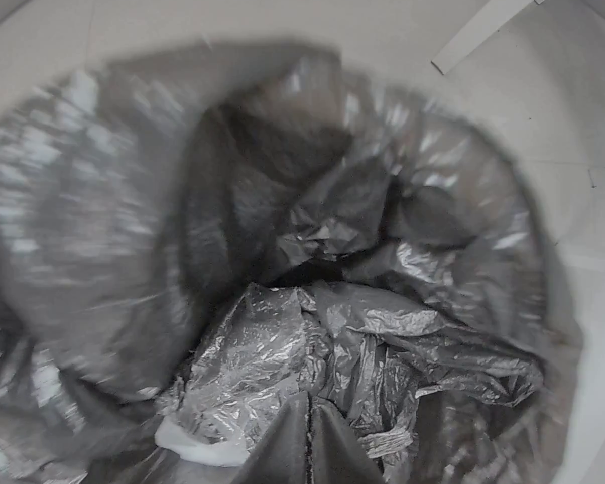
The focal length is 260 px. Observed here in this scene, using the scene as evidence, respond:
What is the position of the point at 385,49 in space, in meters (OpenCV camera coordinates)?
(0.099, -0.235, 0.269)

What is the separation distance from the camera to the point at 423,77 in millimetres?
274

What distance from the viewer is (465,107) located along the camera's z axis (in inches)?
11.02

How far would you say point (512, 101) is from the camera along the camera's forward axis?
11.10 inches

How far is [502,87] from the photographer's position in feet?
0.92

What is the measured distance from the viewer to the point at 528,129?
287 millimetres

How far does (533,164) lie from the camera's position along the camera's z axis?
29.2cm

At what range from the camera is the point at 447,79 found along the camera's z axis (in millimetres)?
275

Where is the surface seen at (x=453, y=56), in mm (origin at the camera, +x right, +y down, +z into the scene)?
(189, -239, 262)

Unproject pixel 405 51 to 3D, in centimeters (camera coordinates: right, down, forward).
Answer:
(12.6, -23.9, 27.0)

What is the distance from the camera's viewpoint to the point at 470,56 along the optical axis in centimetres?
27.5

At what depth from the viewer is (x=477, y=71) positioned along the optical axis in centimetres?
27.6
